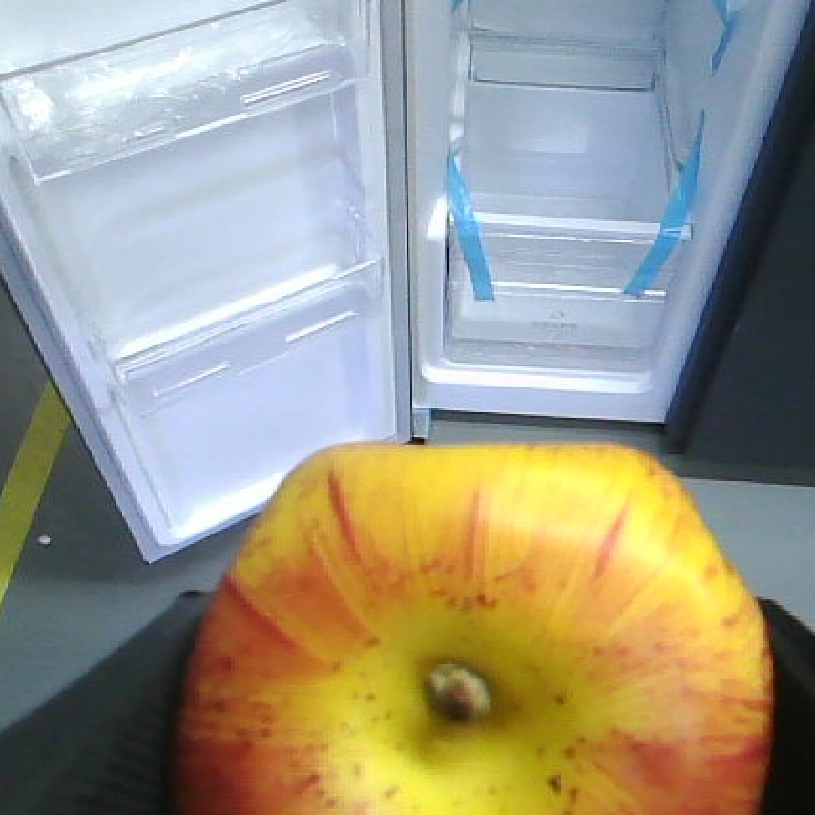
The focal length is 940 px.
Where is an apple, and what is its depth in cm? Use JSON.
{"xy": [476, 651], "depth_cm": 8.6}
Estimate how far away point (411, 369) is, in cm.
123.2
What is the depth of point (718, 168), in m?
1.03
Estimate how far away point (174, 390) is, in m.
0.93
